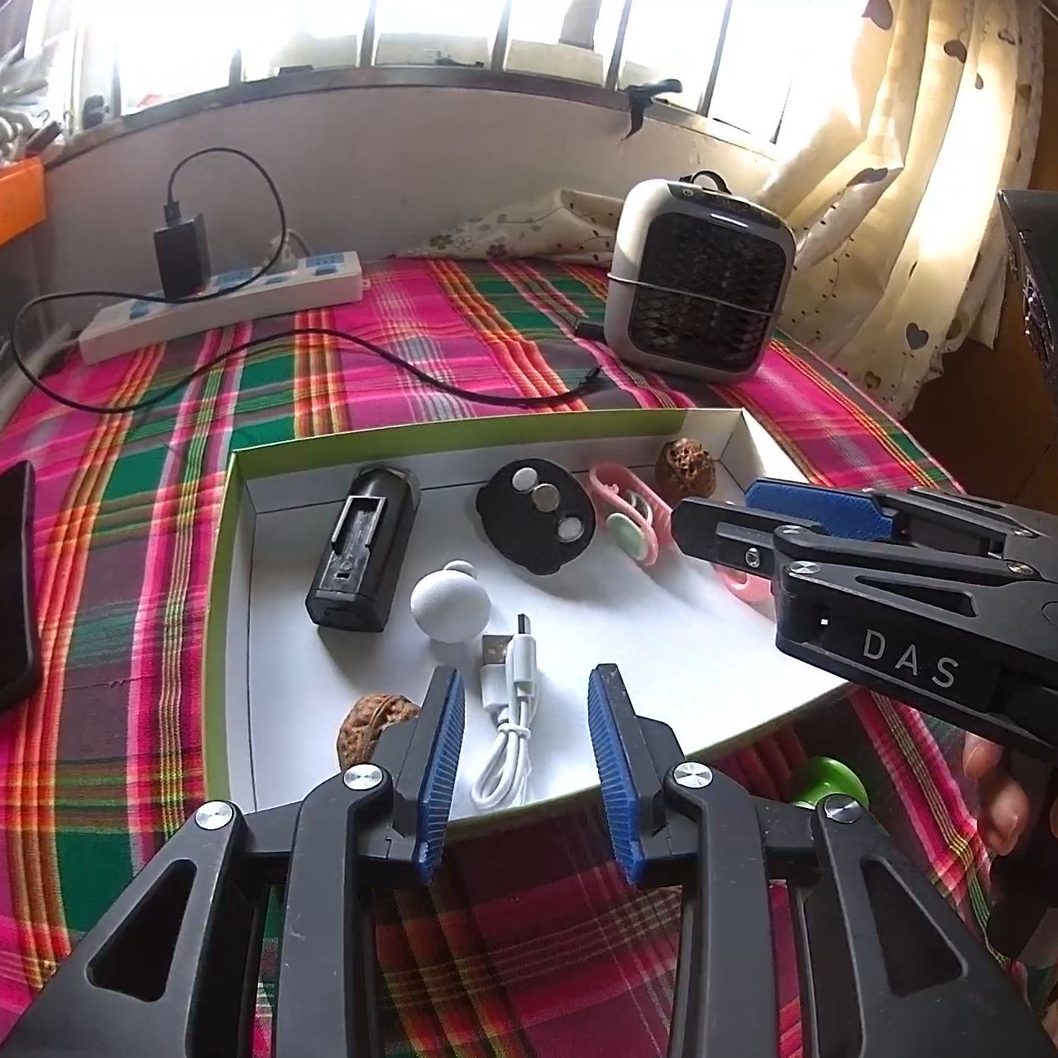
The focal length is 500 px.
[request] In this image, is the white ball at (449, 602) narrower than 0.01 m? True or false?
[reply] False
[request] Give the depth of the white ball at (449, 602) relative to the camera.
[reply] Around 15.6 cm
